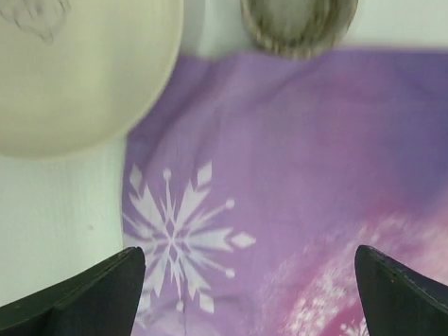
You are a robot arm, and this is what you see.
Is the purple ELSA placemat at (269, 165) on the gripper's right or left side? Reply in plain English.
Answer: That's right.
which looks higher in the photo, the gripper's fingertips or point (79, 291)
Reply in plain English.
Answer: In the photo, the gripper's fingertips appear higher than point (79, 291).
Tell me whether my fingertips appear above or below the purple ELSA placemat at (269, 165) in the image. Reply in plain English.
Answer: The fingertips appear below the purple ELSA placemat at (269, 165) in the image.
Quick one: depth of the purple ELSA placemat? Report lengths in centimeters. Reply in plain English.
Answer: About 27.9 centimeters.
